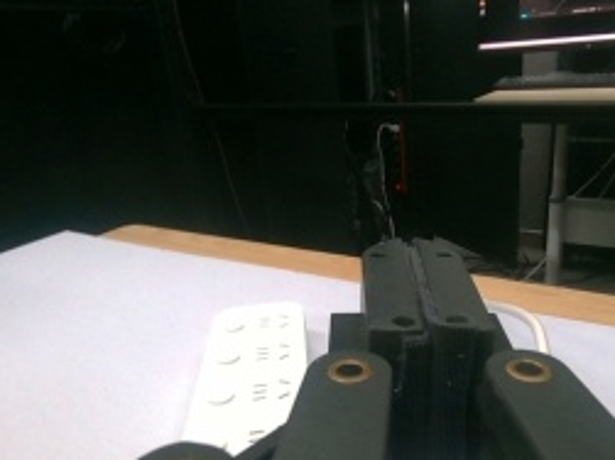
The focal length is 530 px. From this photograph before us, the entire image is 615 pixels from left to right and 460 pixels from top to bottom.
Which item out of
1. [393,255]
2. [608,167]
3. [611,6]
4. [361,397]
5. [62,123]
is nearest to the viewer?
[361,397]

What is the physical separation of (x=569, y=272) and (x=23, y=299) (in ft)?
6.247

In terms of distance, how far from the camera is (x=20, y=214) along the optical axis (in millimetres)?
1215

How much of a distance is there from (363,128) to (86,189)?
1146 mm

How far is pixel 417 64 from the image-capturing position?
2.185 meters

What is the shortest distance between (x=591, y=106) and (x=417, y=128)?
1.272m

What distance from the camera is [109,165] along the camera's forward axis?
141.9 centimetres

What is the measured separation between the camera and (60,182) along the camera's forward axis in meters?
1.295

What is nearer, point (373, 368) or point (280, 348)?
point (373, 368)

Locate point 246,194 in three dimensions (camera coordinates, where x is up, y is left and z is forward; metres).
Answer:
(0.115, 0.196, 1.781)

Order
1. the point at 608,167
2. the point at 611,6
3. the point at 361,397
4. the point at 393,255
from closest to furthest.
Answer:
the point at 361,397, the point at 393,255, the point at 611,6, the point at 608,167

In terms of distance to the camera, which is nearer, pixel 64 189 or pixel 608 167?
pixel 64 189

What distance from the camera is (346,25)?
81.31 inches

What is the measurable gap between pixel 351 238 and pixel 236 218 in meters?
0.413

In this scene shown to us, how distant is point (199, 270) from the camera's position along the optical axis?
23.38 inches

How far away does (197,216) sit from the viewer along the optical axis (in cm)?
167.9

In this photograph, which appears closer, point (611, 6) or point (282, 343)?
point (282, 343)

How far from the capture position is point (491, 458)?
6.9 cm

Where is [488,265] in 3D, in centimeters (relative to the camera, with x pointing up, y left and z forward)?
(-14.1, -71.9, 205.5)

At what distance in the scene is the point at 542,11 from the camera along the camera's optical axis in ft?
4.915

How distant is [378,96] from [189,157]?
0.946 meters

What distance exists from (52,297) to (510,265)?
1683 mm

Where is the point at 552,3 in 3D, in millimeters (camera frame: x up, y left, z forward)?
(644, -697, 1477)
